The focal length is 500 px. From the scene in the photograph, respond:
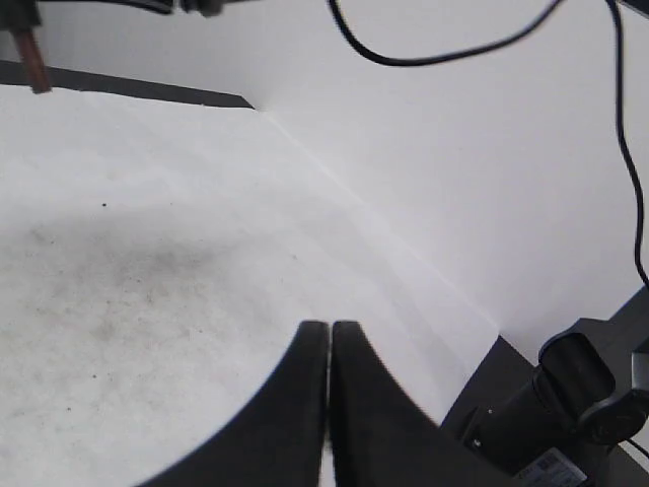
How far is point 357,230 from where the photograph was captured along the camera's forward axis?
814 millimetres

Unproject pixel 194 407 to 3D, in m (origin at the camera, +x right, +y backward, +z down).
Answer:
(-0.099, -0.381, 0.140)

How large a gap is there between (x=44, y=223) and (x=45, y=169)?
88 millimetres

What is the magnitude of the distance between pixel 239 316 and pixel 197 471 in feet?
1.45

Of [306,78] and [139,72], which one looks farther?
[139,72]

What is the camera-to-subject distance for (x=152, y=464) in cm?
33.0

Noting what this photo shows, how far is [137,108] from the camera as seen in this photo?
73.8 cm

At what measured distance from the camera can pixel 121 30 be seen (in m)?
1.07

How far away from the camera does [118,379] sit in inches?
14.39

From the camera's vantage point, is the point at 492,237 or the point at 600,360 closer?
the point at 600,360

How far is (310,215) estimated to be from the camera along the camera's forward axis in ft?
2.50

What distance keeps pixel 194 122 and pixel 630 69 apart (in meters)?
0.61

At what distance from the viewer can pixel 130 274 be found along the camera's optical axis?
45.7 cm

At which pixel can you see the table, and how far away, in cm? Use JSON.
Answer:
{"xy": [152, 204], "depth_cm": 56.4}

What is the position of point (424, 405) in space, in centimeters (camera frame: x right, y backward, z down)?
(10.5, -53.6, 19.5)

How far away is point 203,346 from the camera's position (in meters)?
0.43

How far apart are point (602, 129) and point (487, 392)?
365mm
